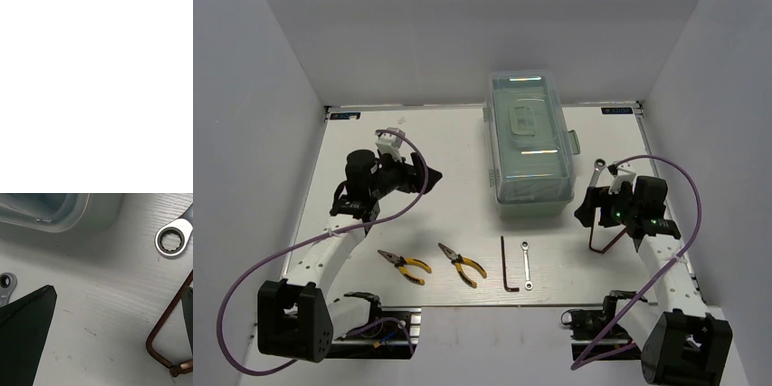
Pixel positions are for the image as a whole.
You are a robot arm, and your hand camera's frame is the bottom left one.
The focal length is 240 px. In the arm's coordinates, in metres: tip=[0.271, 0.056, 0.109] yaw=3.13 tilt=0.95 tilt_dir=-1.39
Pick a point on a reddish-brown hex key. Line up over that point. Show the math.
Reddish-brown hex key: pixel (175, 300)
Spot straight below the gripper: (146, 285)
Offset right in the image ≈ 0.030 m
Offset up in the image ≈ -0.016 m
Image right, in the arm's axes = (cos(yaw), sin(yaw)) = (cos(3.13), sin(3.13)) = (-1.000, 0.012)
Image up, in the arm's axes = (-sin(yaw), cos(yaw)) = (-0.012, -1.000)
Move = offset right * image right + offset up * image up = 0.030 * (-1.000, 0.012) + (-0.016) * (-0.012, -1.000) = (-0.030, 0.016) m
Target = tip + move = (0.271, 0.056) + (-0.030, 0.016) = (0.241, 0.072) m
Length of the move = sqrt((-0.030)^2 + 0.016^2) = 0.034 m
Lined up to begin with (within 0.02 m)? 0.034 >= 0.02, so no
